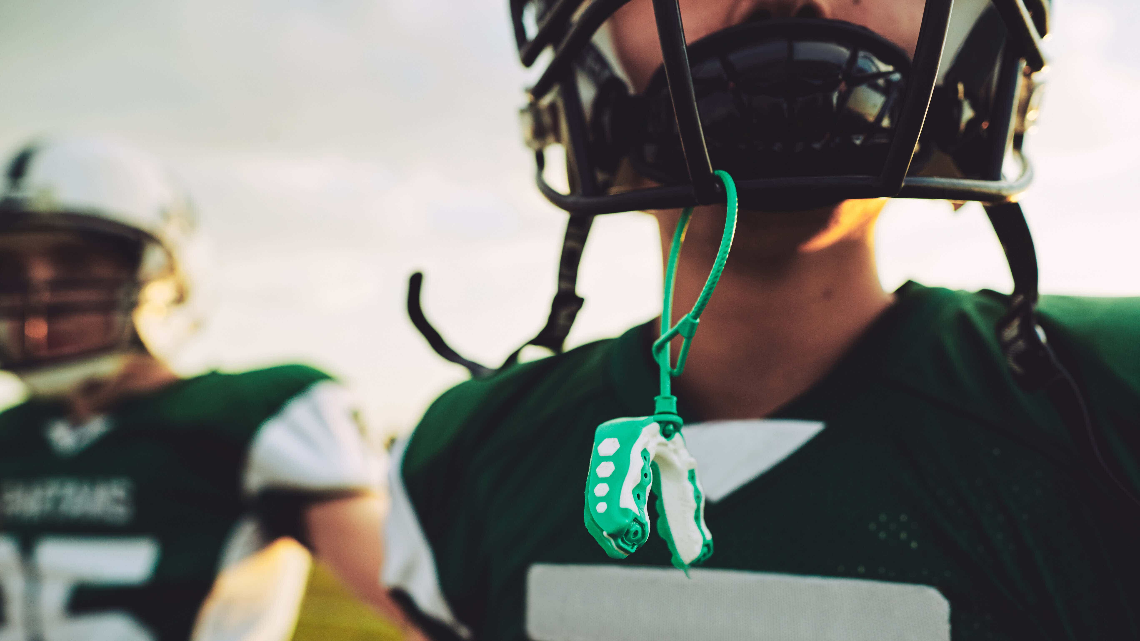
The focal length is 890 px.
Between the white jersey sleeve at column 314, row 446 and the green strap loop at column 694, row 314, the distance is 24.8 inches.
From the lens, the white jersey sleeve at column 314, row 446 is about 34.3 inches away.
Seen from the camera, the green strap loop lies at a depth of 13.0 inches.
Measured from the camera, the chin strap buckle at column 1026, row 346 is 15.9 inches away.
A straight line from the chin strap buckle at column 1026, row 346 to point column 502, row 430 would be 11.4 inches long.
